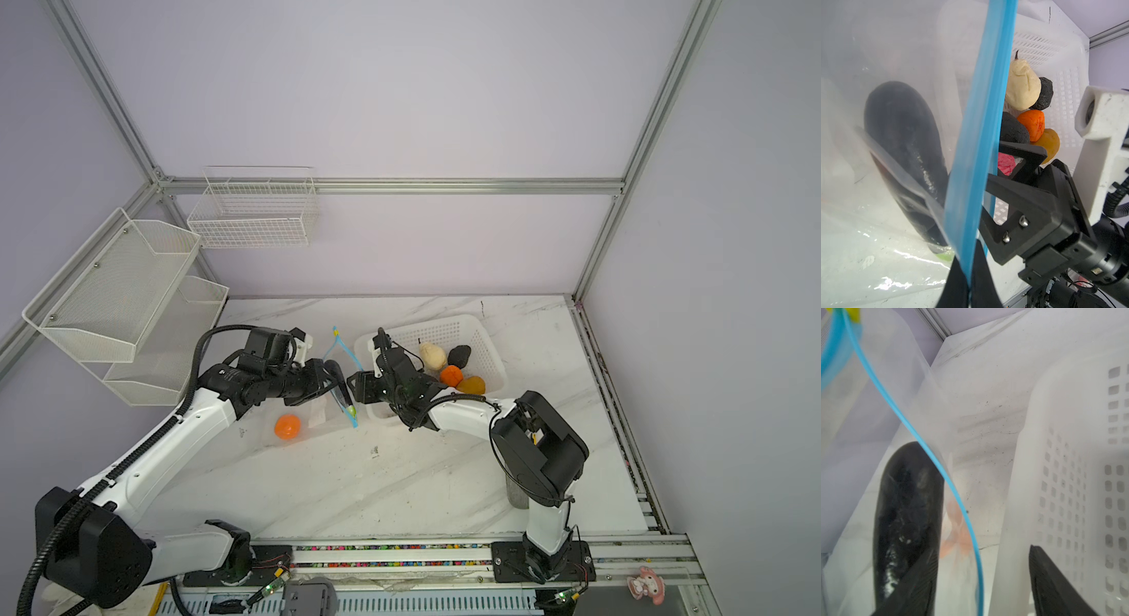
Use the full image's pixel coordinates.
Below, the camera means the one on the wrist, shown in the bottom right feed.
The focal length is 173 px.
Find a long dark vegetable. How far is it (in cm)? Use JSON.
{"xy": [908, 499], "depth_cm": 11.1}
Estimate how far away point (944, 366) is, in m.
0.486
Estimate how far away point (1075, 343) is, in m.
0.265
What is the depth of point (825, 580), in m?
0.414
